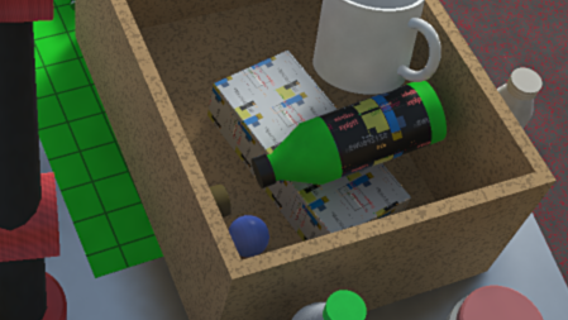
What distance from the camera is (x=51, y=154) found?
0.989m

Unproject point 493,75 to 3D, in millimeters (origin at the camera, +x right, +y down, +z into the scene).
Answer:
(441, -179, 2136)

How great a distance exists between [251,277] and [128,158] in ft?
0.875

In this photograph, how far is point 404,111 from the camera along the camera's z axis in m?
0.924

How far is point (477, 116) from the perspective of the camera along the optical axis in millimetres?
928

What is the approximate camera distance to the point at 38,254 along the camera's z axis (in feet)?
2.383

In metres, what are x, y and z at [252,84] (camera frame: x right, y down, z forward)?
(-0.032, -0.077, 1.009)

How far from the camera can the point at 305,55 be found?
3.662 feet

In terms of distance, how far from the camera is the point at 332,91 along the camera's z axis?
43.06 inches

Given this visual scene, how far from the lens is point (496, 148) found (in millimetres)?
913

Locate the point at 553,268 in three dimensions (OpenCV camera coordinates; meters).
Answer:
(0.269, 0.109, 1.022)

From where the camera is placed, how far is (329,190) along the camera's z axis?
0.954 metres

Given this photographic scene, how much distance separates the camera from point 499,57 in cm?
216.7
